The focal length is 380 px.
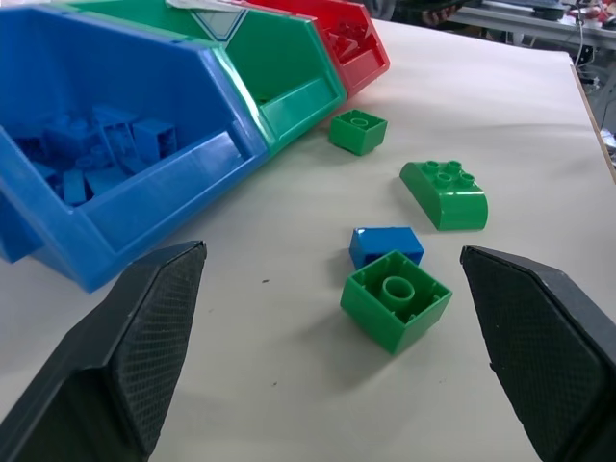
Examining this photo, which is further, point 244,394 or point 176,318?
point 244,394

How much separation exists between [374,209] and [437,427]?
133 mm

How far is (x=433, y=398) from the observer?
5.57 inches

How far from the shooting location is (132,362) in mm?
62

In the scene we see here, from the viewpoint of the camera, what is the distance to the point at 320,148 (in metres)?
0.293

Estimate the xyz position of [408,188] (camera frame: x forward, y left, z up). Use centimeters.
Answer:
(25.9, -6.9, 3.0)

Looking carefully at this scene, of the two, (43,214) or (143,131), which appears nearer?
(43,214)

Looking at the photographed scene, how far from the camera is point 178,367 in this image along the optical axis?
8.2 cm

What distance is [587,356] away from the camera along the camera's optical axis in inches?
2.37

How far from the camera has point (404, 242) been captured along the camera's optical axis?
0.188 m

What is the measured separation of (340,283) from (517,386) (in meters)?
0.110

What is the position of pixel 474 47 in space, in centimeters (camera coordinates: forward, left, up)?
(64.3, -28.4, 31.7)

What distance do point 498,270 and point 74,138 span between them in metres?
0.246

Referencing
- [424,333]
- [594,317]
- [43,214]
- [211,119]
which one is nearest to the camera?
[594,317]

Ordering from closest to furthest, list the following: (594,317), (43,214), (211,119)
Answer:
(594,317) < (43,214) < (211,119)

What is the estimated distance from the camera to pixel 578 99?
0.456m

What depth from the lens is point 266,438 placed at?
0.125 m

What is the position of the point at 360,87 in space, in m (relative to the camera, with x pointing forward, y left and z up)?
(0.342, -0.047, 0.132)

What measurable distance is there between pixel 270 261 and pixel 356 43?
24.8cm

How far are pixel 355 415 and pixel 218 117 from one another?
0.166 m

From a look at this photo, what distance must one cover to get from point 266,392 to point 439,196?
15.0 centimetres

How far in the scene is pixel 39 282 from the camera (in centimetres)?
16.8

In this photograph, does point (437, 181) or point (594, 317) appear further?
point (437, 181)
